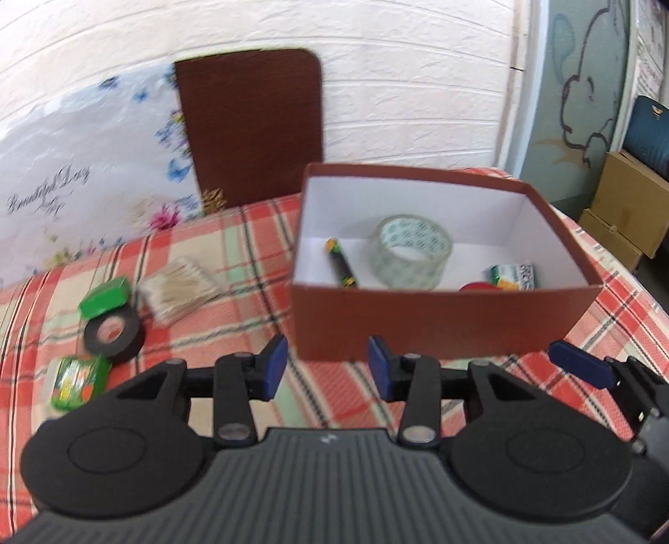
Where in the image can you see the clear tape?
[410,252]

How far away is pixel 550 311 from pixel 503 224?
179 millimetres

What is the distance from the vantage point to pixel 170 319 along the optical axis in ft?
0.940

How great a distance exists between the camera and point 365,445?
0.056 metres

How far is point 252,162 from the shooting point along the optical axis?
43.0cm

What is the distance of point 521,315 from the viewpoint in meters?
0.211

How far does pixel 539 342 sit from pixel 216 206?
0.456m

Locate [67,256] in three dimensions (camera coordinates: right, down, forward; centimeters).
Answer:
(-41.2, -2.2, 37.2)

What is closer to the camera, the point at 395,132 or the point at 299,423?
the point at 299,423

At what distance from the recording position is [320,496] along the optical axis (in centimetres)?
4.3

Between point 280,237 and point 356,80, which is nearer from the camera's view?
point 280,237

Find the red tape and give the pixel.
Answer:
(478, 286)

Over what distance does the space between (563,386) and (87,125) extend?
0.626 meters

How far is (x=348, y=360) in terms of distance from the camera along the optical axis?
0.264 m

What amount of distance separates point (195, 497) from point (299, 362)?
230 mm

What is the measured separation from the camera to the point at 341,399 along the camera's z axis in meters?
0.240

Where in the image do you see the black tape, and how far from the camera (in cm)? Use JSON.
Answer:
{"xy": [111, 337], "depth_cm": 25.8}

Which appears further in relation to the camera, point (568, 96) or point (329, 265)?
point (568, 96)

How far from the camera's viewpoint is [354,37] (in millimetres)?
380

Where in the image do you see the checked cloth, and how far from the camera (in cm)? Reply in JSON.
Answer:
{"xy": [233, 293], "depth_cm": 32.7}

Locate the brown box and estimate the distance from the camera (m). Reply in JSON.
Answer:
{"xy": [440, 318], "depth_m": 0.212}

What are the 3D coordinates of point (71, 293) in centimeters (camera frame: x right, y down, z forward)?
(-34.0, 3.1, 31.5)
